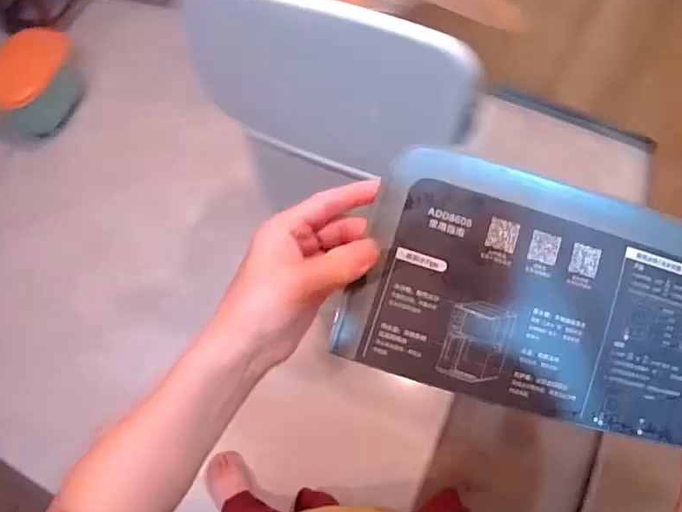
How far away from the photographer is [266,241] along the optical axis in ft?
1.04

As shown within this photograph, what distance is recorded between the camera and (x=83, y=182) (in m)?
1.44

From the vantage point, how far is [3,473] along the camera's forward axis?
44.14 inches

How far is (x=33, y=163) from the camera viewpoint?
1.43m

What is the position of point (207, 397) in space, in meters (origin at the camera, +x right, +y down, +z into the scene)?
(-0.082, 0.087, 0.313)

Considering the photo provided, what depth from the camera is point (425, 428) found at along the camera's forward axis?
1.30 m

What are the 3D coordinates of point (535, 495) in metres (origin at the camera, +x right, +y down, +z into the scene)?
(0.484, 0.633, 1.228)

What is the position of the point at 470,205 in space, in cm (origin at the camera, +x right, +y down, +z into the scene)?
(7.9, -3.0, 31.9)

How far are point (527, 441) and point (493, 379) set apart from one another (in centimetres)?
115.0

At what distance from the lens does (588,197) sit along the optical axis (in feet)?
1.03

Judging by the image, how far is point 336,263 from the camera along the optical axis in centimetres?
30.3

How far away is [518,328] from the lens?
308 millimetres

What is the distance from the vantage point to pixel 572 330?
0.994ft
